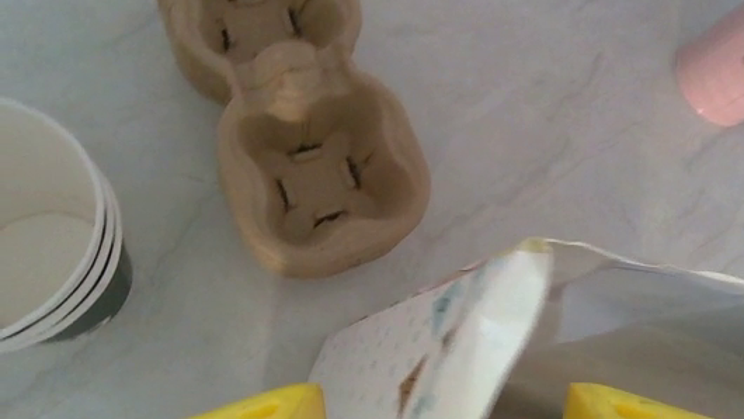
[request] To put the white cup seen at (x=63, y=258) dead centre, is aiming the camera a bit more to the right the correct fix?
[reply] no
[request] Is it false that the white cup sits left of the photo's centre?
[reply] no
